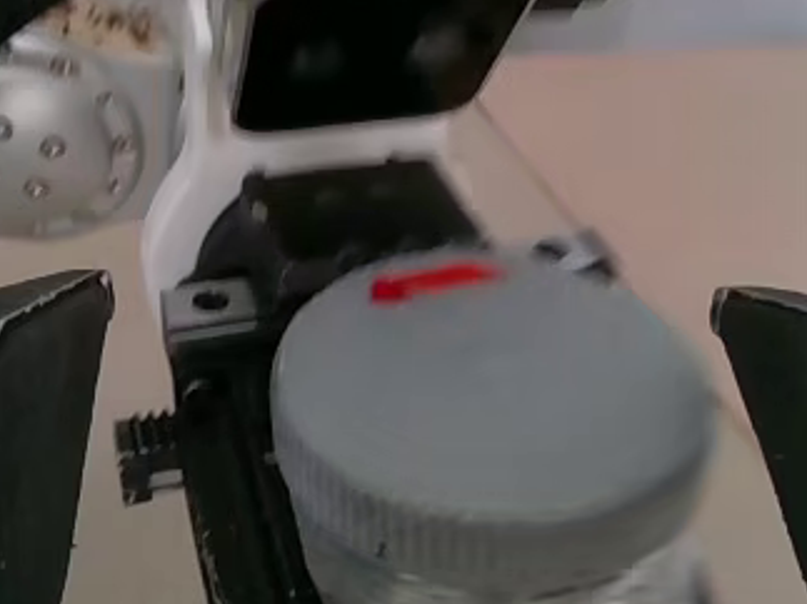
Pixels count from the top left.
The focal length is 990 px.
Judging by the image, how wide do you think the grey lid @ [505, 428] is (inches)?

1.7 in

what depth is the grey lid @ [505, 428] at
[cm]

9.7 cm

